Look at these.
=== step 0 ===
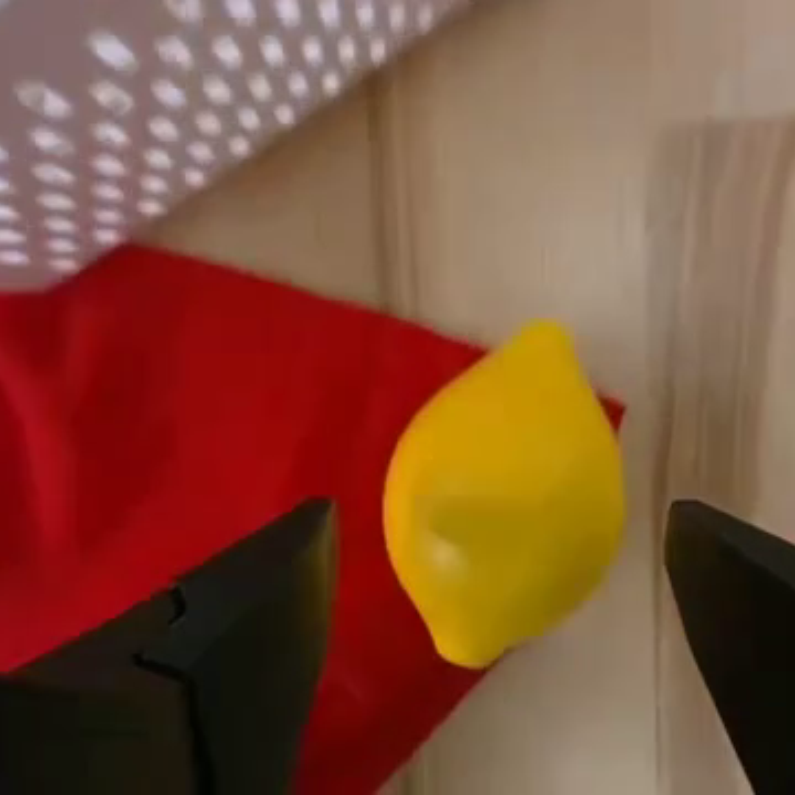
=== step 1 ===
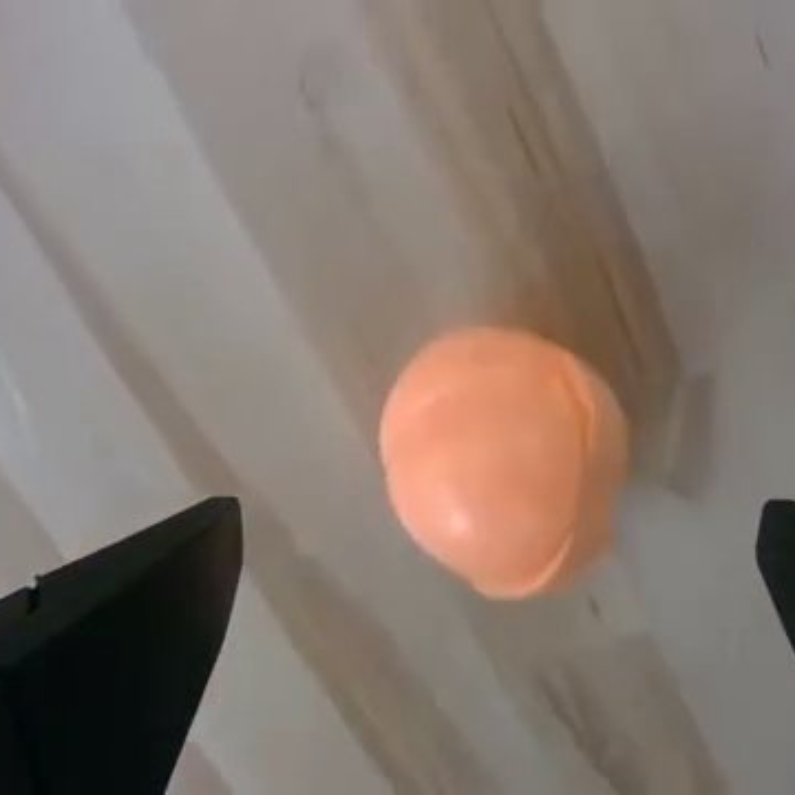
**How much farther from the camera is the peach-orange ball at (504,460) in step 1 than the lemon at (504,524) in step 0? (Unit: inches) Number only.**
0.9

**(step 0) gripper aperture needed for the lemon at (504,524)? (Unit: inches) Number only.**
1.9

